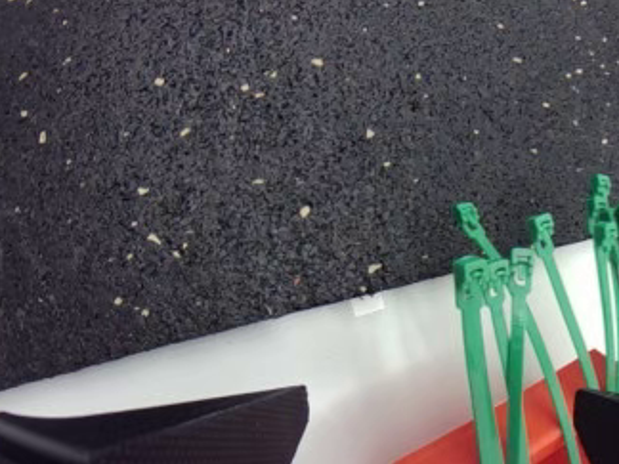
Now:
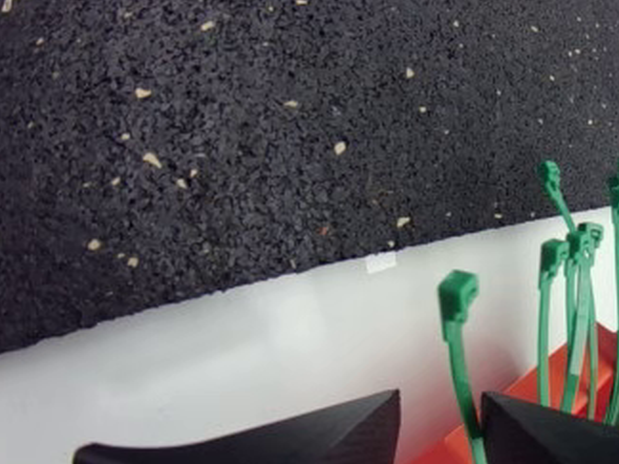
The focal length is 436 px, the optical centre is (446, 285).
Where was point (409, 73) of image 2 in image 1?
[370, 134]
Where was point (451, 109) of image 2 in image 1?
[420, 158]
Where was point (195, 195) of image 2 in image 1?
[188, 262]
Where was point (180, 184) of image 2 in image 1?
[175, 254]
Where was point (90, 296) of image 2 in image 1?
[117, 337]
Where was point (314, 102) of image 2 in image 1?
[278, 176]
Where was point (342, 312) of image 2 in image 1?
[330, 351]
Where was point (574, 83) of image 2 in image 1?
[577, 104]
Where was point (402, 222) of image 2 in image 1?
[373, 269]
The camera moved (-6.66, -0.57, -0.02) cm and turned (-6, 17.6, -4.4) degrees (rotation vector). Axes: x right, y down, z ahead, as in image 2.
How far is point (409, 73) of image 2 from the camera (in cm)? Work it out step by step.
Match in image 1: (370, 134)
Lens distortion: too large to triangulate
Depth ≈ 15.9 cm
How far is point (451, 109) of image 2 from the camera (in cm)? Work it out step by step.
Match in image 1: (420, 158)
Lens distortion: too large to triangulate
Depth ≈ 17.7 cm
